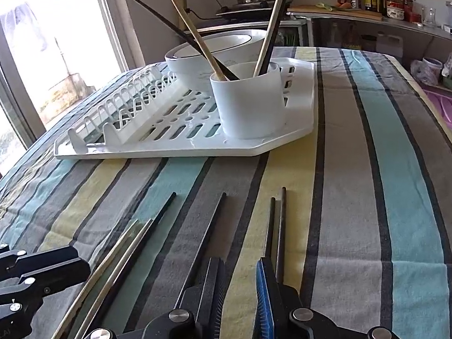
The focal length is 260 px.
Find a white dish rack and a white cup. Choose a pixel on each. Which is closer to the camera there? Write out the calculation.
White dish rack: at (150, 116), depth ≈ 33.9 cm
White cup: at (252, 109), depth ≈ 21.9 cm
Depths: 21.9 < 33.9
Closer: white cup
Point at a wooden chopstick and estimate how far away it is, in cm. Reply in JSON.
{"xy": [206, 50], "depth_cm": 22.8}
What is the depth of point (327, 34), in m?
1.149
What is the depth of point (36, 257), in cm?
14.5
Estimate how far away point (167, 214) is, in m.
0.207
